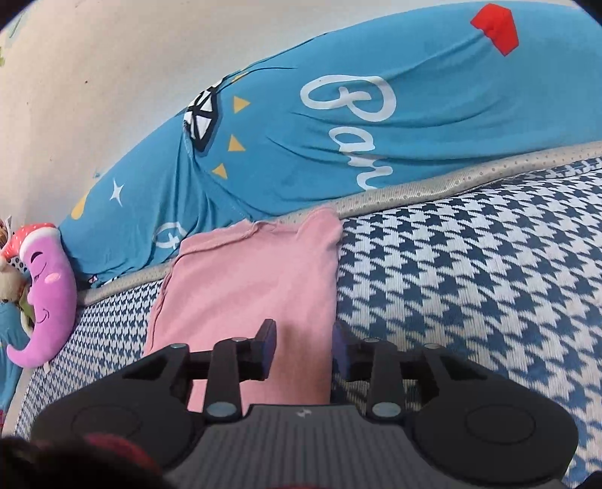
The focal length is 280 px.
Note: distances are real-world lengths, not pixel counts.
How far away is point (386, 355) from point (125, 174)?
414 mm

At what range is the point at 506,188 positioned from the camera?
0.612 feet

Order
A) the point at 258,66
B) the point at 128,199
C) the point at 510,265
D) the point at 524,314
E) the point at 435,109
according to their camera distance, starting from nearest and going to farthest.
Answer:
the point at 524,314, the point at 510,265, the point at 435,109, the point at 258,66, the point at 128,199

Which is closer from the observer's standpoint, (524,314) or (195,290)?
(524,314)

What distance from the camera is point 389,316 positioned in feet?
0.554

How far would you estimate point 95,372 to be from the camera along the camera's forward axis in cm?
28.8

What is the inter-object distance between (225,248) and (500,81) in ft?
1.004

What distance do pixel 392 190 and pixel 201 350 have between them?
21.0 cm

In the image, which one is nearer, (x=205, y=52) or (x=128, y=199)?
(x=205, y=52)

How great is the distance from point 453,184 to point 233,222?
0.236 m

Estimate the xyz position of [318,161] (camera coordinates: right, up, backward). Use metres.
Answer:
(0.014, 0.096, -0.257)

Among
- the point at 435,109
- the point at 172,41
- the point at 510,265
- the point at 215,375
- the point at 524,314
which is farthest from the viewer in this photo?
the point at 172,41

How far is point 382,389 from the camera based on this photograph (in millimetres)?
64

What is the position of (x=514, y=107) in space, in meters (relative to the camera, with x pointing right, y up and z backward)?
(0.191, 0.140, -0.171)

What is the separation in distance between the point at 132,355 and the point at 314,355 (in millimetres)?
245

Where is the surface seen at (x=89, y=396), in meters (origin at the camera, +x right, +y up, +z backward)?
(-0.053, -0.033, -0.049)

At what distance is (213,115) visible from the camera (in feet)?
0.856

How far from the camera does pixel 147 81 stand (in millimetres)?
306

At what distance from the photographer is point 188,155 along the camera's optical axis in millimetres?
287

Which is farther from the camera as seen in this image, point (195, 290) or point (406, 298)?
point (195, 290)

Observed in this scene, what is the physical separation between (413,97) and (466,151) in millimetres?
67

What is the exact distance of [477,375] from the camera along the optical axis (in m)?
0.064

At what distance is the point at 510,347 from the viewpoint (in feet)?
0.386
